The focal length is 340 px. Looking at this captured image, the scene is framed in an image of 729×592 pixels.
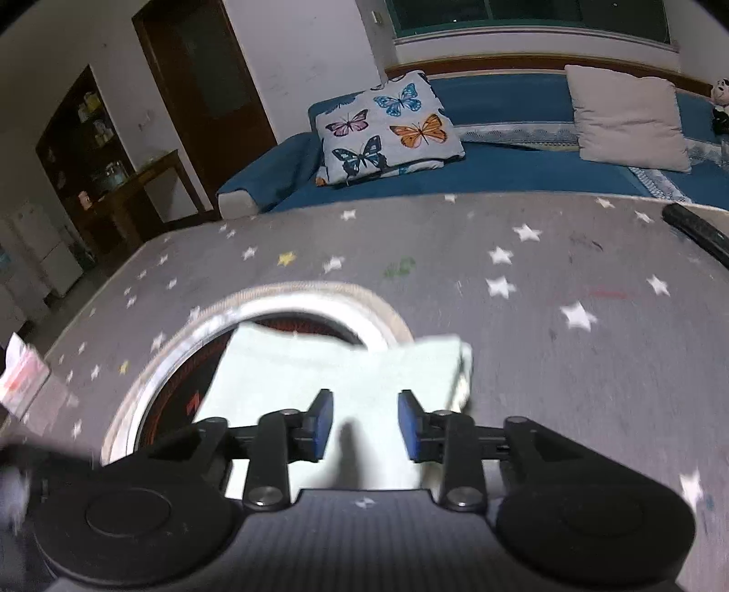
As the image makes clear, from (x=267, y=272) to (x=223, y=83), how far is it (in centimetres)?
220.5

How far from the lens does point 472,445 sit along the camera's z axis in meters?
0.078

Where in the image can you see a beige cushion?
(631, 119)

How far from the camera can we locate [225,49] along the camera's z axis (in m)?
1.562

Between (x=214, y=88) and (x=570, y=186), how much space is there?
2.254 m

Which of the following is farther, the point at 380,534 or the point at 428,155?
the point at 428,155

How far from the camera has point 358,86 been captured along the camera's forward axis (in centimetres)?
155.5

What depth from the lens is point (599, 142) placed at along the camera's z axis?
104.2cm

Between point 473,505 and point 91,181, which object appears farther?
point 91,181

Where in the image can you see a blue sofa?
(501, 169)

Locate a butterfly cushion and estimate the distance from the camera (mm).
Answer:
[387,128], 1301 mm

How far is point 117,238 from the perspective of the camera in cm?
340.5

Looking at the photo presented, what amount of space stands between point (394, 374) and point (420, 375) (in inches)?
0.72

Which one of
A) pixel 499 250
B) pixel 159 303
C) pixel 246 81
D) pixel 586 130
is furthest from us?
pixel 246 81

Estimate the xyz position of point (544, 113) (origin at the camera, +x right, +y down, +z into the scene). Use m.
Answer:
(0.839, -0.941, 1.207)

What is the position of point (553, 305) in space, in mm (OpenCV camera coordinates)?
(148, -8, 236)

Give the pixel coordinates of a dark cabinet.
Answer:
(91, 150)

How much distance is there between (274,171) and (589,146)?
1427mm

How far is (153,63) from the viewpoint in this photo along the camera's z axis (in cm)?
158.5

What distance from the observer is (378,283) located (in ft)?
1.032

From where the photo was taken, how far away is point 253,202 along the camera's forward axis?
1306mm
